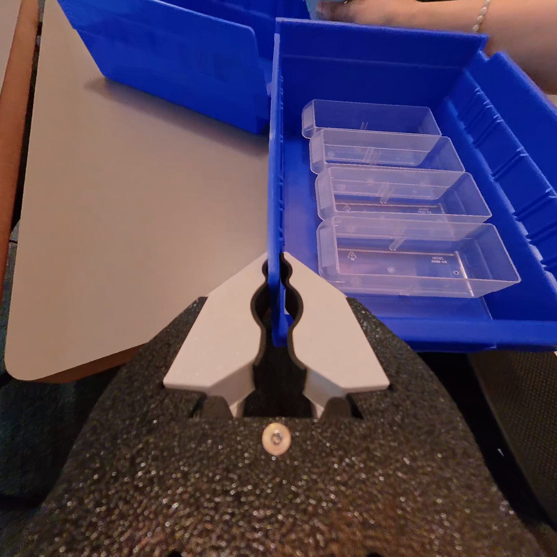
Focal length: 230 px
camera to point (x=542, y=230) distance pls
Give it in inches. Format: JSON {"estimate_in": 7.0}
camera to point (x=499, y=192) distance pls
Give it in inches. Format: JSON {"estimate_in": 8.2}
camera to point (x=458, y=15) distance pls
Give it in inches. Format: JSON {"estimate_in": 10.8}
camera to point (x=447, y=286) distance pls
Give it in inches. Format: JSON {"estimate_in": 7.3}
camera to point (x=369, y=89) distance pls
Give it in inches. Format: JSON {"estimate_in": 10.6}
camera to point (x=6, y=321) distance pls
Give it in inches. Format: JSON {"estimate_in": 7.4}
